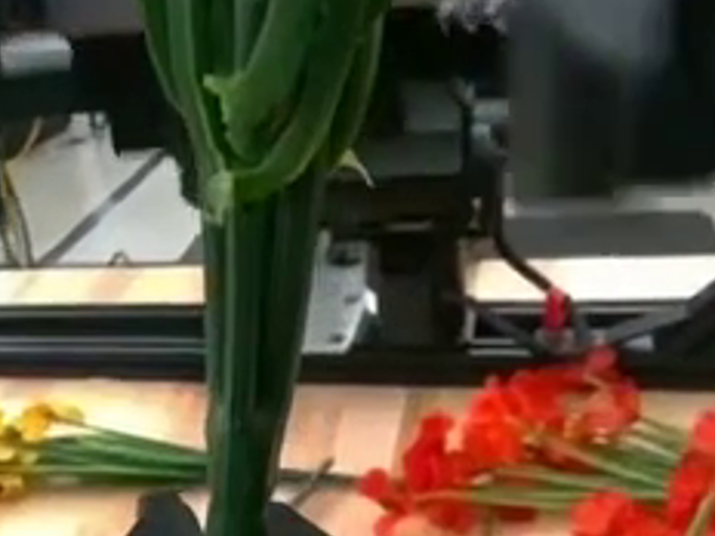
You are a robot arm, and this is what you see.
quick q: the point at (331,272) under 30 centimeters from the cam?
No

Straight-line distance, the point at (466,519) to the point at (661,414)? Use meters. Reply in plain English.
As the crow flies, the point at (466,519) to the point at (661,414) is 0.136 meters.

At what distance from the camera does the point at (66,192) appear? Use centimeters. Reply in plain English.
The estimated depth of the point at (66,192) from the camera is 362.7 centimeters.

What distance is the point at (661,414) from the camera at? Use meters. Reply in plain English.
The point at (661,414) is at a depth of 0.544 meters.

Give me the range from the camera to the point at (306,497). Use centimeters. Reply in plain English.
The point at (306,497) lies at roughly 48.8 centimeters from the camera.

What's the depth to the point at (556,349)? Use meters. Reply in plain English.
The range from the camera to the point at (556,349) is 0.568 meters.

